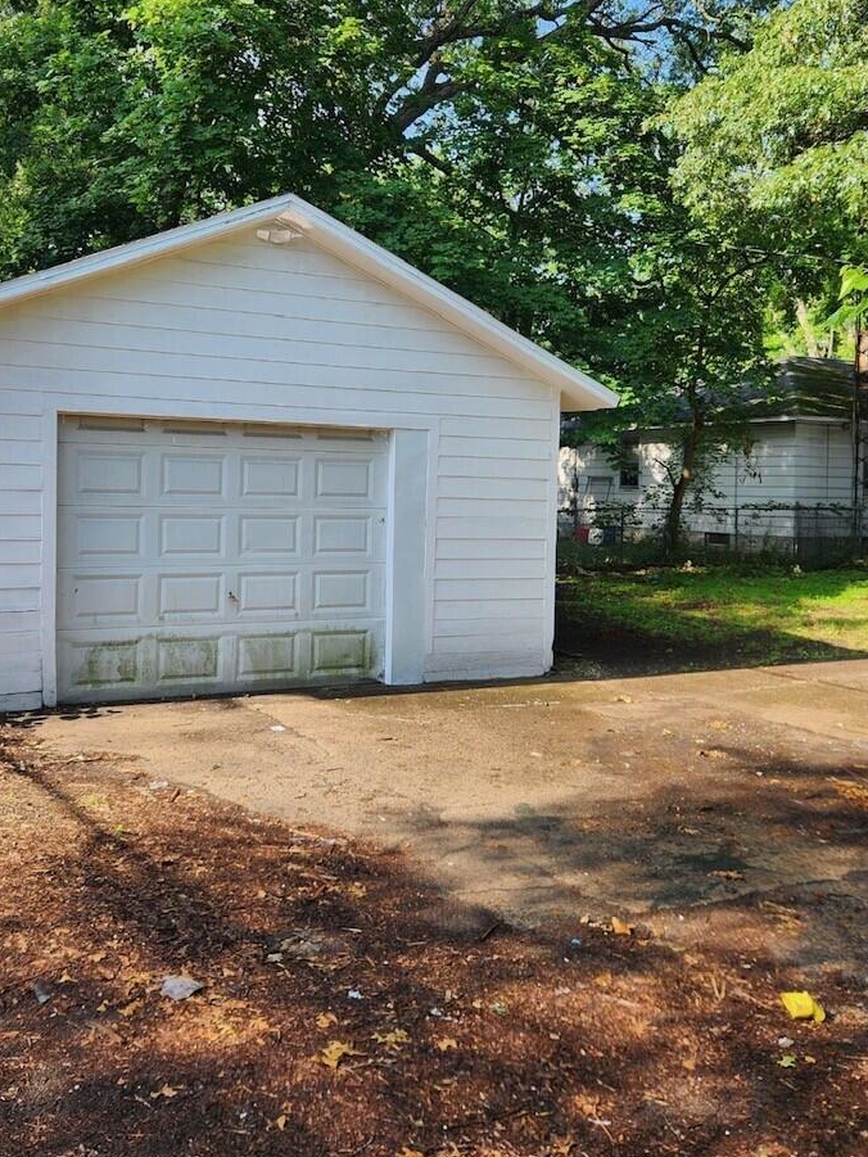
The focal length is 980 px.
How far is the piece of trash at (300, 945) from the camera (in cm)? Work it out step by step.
Endpoints: (275, 942), (324, 948)
Real span ≈ 18.4 cm
Span in the image = √((324 − 275)² + (948 − 942)²) = 49 px
Distance from the camera = focal length × real span ÷ span in the image = 980 × 18.4 ÷ 49 = 368.0 cm
